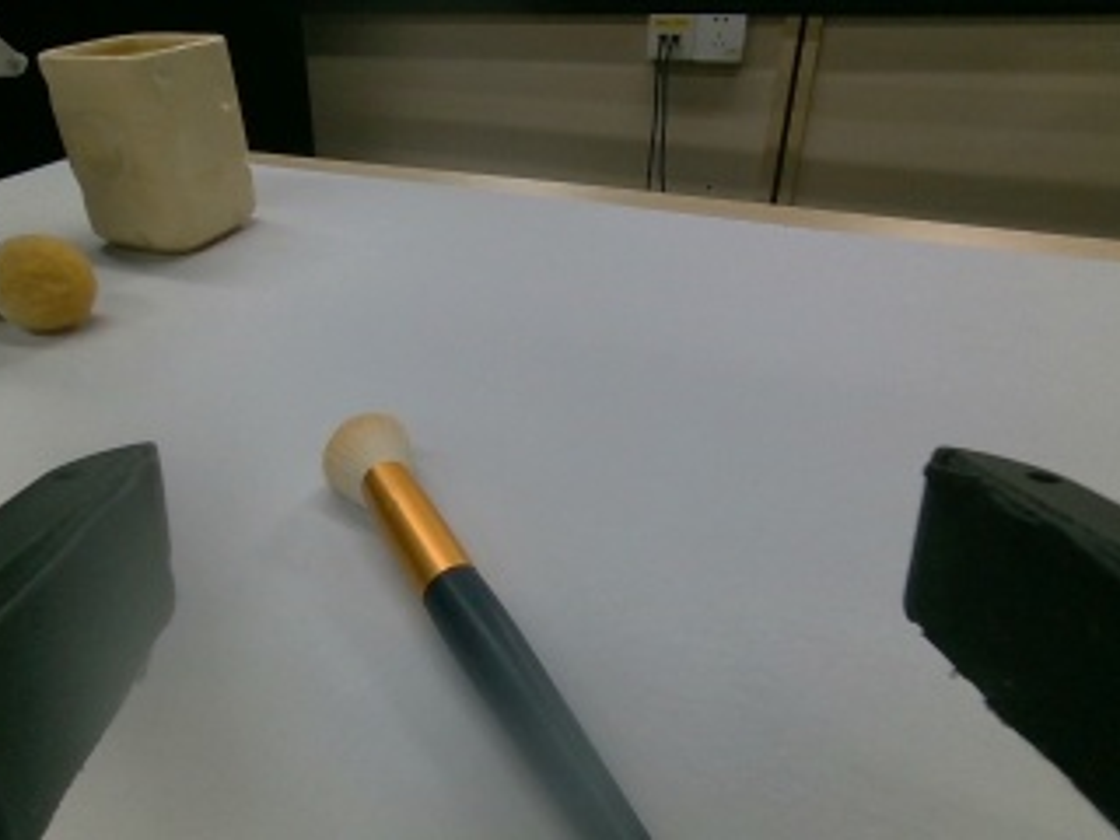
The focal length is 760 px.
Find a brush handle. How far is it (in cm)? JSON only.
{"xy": [498, 656], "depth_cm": 17.4}
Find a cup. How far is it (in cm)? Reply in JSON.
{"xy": [141, 85], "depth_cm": 38.9}
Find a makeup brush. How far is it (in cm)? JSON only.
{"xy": [369, 453], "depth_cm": 23.1}
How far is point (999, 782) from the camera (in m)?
0.156
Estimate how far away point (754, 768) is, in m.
0.162
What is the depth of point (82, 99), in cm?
39.6
